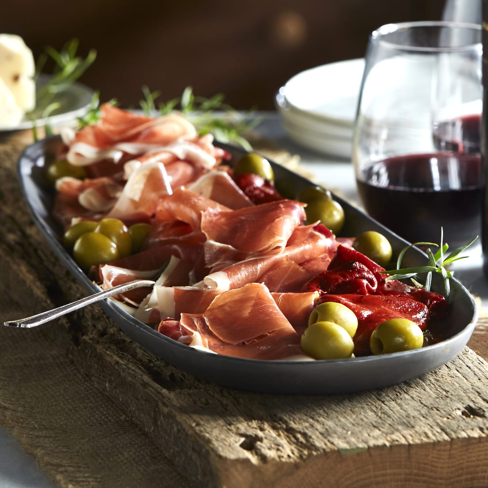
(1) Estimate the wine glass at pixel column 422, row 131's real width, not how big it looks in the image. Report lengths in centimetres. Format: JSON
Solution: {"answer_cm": 7.8}
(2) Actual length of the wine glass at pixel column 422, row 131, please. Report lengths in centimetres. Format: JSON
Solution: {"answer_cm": 13.6}
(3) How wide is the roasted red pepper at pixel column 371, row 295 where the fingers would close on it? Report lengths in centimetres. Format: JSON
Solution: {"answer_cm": 4.3}
